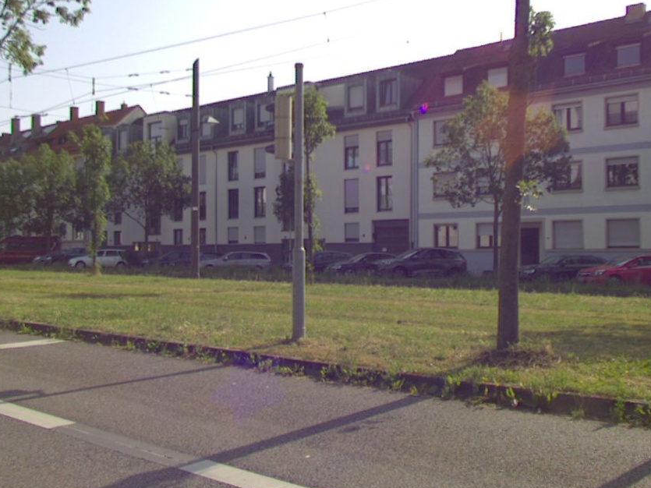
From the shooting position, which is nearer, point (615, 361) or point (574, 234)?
point (615, 361)

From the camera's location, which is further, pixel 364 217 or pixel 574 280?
pixel 364 217

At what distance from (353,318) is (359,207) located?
36.4 meters

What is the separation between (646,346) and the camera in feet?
33.1

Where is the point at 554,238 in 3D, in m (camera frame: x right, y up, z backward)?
(12.11, 0.27, -41.75)

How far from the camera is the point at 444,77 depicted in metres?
47.0

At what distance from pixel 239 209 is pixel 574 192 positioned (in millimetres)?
25750

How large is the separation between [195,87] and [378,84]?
22466 mm

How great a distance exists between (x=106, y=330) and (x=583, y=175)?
129 feet

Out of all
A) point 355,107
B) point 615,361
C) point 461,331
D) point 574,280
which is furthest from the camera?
point 355,107

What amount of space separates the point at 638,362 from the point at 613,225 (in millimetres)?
33885

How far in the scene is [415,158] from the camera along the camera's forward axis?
47.4 metres

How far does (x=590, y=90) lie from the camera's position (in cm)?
4038

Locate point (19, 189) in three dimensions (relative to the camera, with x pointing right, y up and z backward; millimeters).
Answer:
(-22621, 3962, -56511)

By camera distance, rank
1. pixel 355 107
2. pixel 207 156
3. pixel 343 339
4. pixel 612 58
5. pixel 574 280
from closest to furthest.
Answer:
pixel 343 339 < pixel 574 280 < pixel 612 58 < pixel 355 107 < pixel 207 156

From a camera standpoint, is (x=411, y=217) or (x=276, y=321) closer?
(x=276, y=321)

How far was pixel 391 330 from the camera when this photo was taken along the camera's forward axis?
1168 cm

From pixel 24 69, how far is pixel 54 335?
9507 mm

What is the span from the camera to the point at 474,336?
1101 centimetres

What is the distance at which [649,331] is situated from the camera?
1182 centimetres

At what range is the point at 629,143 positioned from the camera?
3910 cm

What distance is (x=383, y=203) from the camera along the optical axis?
4934 cm

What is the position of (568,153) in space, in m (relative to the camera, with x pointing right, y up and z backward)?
(10.57, 3.84, -34.22)
